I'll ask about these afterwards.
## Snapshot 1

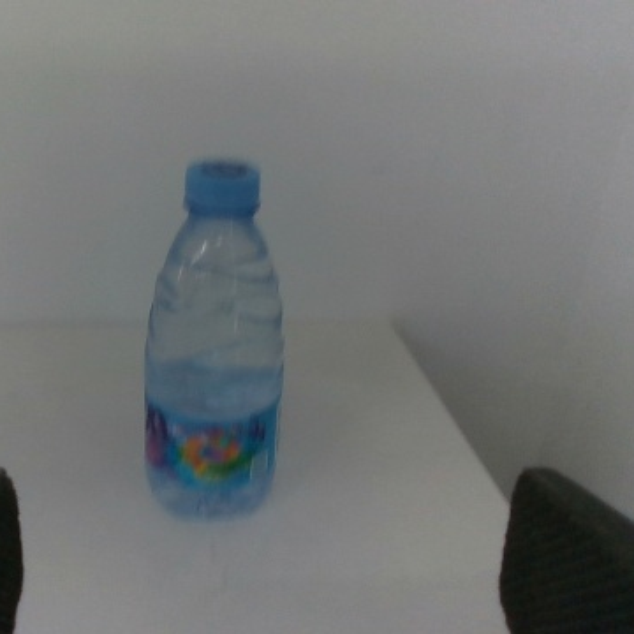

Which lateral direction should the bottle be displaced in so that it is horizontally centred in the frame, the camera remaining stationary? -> right
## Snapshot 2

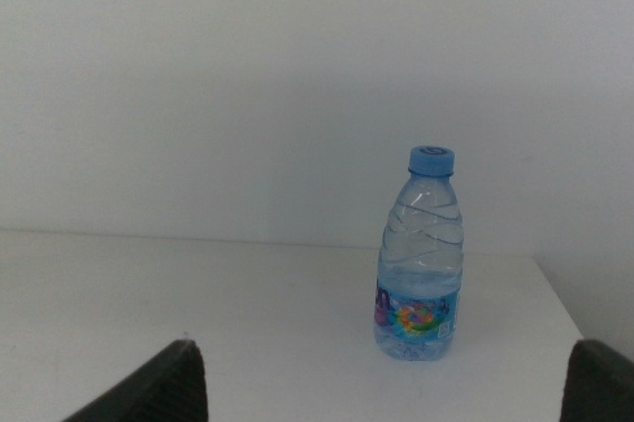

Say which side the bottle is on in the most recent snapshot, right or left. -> right
